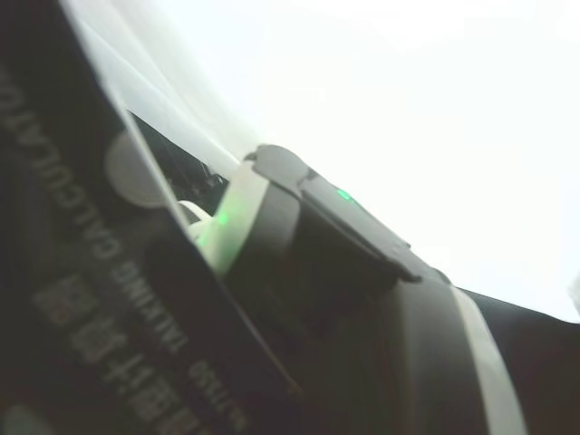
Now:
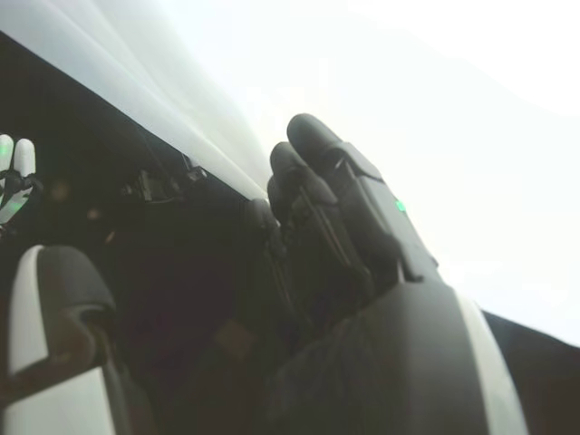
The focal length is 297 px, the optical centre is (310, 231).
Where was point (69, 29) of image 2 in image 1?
[109, 59]
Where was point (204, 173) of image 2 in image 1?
[220, 180]
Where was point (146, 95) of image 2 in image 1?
[171, 112]
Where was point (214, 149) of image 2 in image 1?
[229, 157]
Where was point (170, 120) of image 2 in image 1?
[192, 133]
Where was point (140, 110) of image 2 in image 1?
[167, 125]
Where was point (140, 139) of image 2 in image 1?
[166, 150]
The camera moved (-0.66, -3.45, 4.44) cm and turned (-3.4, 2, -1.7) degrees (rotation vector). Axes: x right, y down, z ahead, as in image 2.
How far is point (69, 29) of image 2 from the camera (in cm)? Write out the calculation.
Match in image 1: (109, 59)
Lens distortion: too large to triangulate
Estimated depth ~ 30.2 cm
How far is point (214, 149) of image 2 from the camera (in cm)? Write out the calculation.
Match in image 1: (229, 157)
Lens distortion: small
Corrected for the turn = (229, 157) rotated by (3.4, -2, 1.7) degrees = (219, 135)
Parallax in y = 135 - 149 = -14 px
Pixels from centre = 135 - 231 = -96 px
Depth = (focal length * move down - pixels from centre * move ahead) / parallax = (297 * (-3.45) - (-96) * 4.44) / (-14) = (-1024.65 - (-426.24)) / (-14) = -598.41 / (-14) = 42.7 cm
